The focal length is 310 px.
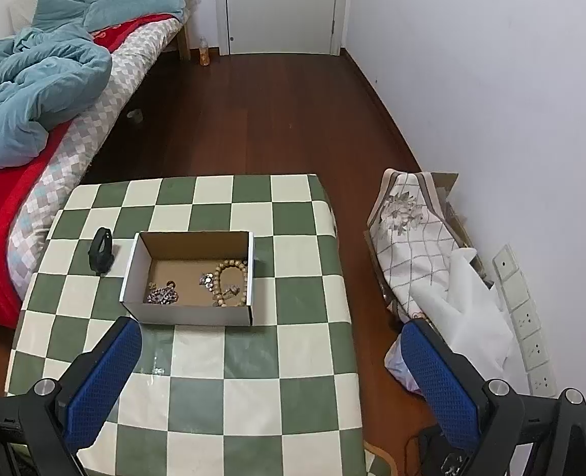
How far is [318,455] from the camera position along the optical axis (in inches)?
13.22

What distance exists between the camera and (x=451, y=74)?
0.918 meters

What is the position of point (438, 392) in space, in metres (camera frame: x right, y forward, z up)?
(0.047, 0.082, -0.049)

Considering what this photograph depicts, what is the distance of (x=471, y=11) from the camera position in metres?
0.699

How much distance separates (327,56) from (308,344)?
237.3cm

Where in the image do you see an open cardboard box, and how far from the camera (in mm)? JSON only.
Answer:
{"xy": [189, 317], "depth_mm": 410}

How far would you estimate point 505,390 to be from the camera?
6.6 centimetres

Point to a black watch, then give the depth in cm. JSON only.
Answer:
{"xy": [101, 256], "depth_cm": 45.3}

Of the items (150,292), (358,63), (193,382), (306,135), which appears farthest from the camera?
(358,63)

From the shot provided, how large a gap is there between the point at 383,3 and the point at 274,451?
190.4 centimetres

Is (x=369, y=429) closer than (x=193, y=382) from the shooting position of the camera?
No

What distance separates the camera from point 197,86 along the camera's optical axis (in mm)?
1764

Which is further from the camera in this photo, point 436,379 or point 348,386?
point 348,386

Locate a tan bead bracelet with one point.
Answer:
[231, 283]

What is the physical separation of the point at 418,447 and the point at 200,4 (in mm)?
2672

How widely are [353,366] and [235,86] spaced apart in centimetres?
181.6

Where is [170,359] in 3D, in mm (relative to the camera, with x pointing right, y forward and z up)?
(-171, 398, -174)

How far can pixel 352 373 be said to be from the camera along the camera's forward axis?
41.0 centimetres

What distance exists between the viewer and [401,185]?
2.761 feet

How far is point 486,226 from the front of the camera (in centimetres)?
83.6
